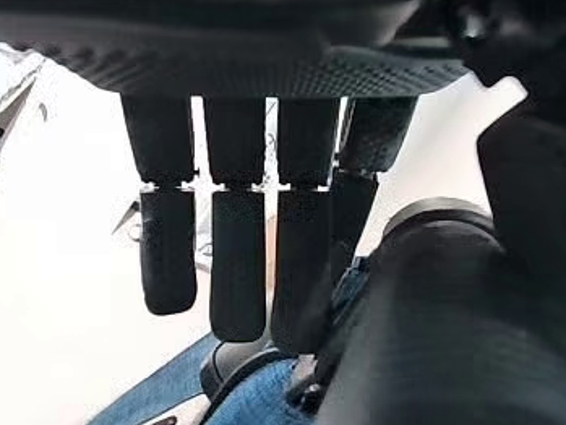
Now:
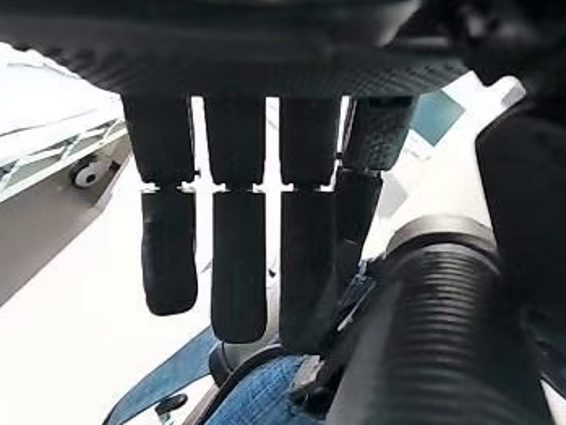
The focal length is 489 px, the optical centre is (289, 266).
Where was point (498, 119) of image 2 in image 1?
on the gripper
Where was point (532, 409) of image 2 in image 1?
on the gripper
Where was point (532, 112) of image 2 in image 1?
on the gripper
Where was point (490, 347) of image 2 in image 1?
on the gripper
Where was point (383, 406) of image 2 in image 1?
on the gripper
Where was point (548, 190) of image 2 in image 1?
on the gripper
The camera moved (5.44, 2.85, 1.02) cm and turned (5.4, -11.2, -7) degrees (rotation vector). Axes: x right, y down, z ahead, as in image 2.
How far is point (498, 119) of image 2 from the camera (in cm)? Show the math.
In image 1: it moves with the camera, so can't triangulate
Estimated depth ≈ 7.1 cm
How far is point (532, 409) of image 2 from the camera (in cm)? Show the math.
In image 1: it moves with the camera, so can't triangulate
Estimated depth ≈ 6.3 cm
